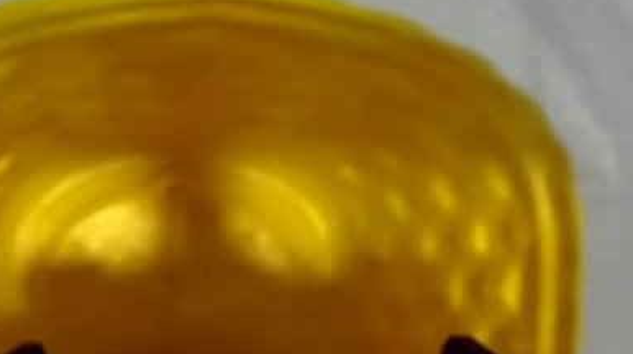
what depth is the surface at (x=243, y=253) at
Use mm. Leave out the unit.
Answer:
220
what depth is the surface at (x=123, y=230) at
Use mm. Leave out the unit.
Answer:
210
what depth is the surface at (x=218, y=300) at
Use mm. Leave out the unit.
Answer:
216
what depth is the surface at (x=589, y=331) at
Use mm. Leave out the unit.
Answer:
255
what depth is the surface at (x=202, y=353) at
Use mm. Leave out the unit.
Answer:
212
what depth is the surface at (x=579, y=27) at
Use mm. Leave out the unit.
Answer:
270
